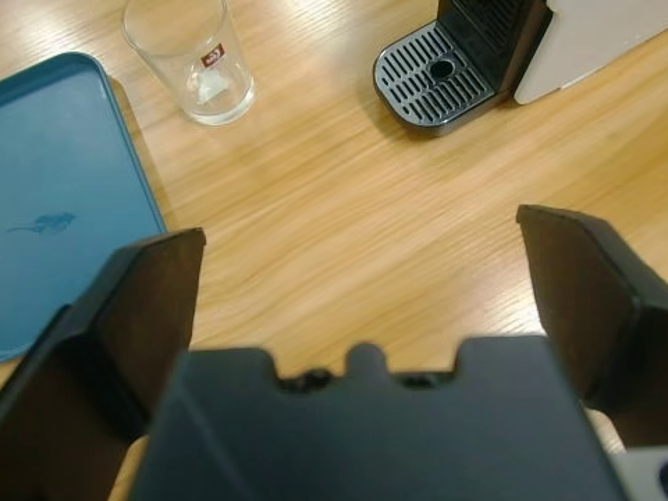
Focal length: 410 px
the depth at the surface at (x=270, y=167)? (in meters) Around 0.346m.
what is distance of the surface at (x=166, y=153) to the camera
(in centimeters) Around 35.8cm.
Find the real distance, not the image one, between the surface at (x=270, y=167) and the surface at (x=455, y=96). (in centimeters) Around 15.8cm.
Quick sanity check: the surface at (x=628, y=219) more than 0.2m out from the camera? Yes.
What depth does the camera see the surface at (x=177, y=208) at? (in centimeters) Around 34.4cm.
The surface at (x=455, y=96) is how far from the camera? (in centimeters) Around 31.9cm.
